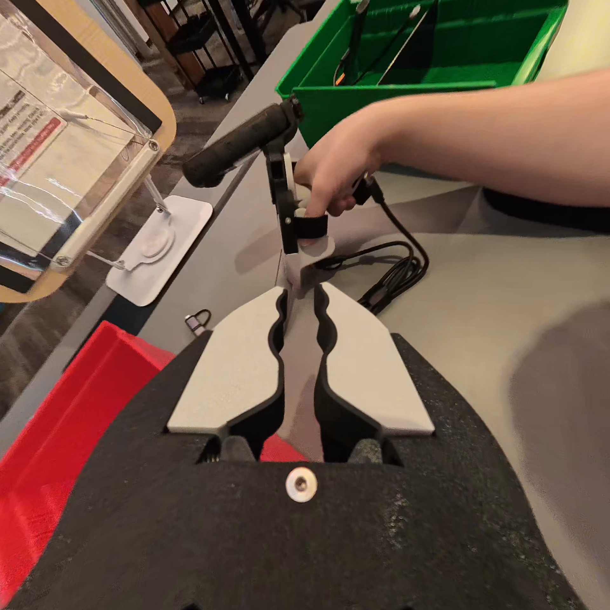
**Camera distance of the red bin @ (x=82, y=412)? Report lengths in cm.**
31.4

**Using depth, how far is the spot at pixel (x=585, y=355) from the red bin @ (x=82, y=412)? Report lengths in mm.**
528

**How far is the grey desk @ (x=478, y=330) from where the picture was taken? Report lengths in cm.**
25.4

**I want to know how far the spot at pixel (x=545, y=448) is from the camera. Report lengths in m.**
0.206

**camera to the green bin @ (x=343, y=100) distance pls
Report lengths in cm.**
32.5

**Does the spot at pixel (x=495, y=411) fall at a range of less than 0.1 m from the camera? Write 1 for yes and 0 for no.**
0

